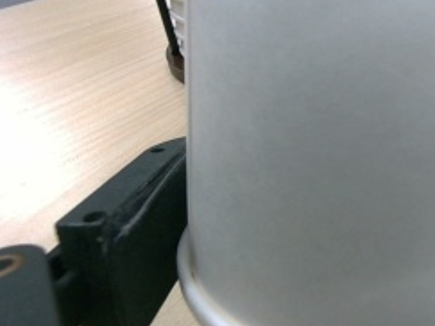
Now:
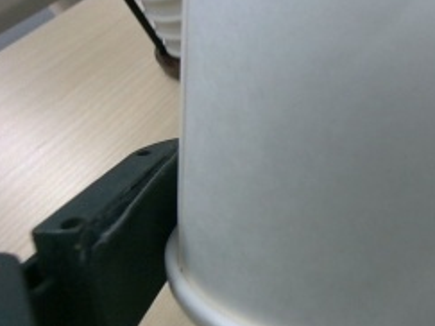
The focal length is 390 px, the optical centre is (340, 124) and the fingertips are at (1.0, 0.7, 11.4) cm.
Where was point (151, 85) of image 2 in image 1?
[153, 80]
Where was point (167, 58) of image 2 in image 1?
[177, 58]
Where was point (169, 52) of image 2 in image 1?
[181, 53]
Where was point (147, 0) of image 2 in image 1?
out of view
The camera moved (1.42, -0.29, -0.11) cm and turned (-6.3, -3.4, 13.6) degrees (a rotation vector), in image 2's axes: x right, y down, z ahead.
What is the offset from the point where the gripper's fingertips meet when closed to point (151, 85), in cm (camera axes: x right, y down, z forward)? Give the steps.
Same point in image 1: (153, 80)
Lens distortion: small
Corrected for the turn = (153, 80) rotated by (6.3, 3.4, -13.6) degrees = (169, 80)
Disparity in x = 169 - 151 = 18 px
Pixels from centre = 169 - 340 = -171 px
Depth = (focal length * move right - pixels from centre * move ahead) / disparity = (390 * 1.42 - (-171) * (-0.11)) / 18 = (553.8 - 18.81) / 18 = 534.99 / 18 = 29.7 cm
Right of the camera = (x - centre x) * depth / focal length = (151 - 340) * 29.7 / 390 = -14.4 cm
Down from the camera = (y - centre y) * depth / focal length = (85 - 124) * 29.7 / 390 = -3.0 cm
Offset = (right, down, depth) - fingertips = (-14.4, -3.0, 29.7) - (1.0, 0.7, 11.4) = (-15.4, -3.7, 18.3) cm
Between the fingers? no
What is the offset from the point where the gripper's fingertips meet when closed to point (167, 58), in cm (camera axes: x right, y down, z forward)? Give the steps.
Same point in image 1: (177, 58)
Lens distortion: small
Corrected for the turn = (177, 58) rotated by (6.3, 3.4, -13.6) degrees = (185, 53)
Disparity in x = 185 - 167 = 18 px
Pixels from centre = 185 - 340 = -155 px
Depth = (focal length * move right - pixels from centre * move ahead) / disparity = (390 * 1.42 - (-155) * (-0.11)) / 18 = (553.8 - 17.05) / 18 = 536.75 / 18 = 29.8 cm
Right of the camera = (x - centre x) * depth / focal length = (167 - 340) * 29.8 / 390 = -13.2 cm
Down from the camera = (y - centre y) * depth / focal length = (58 - 124) * 29.8 / 390 = -5.0 cm
Offset = (right, down, depth) - fingertips = (-13.2, -5.0, 29.8) - (1.0, 0.7, 11.4) = (-14.2, -5.7, 18.4) cm
Between the fingers? no
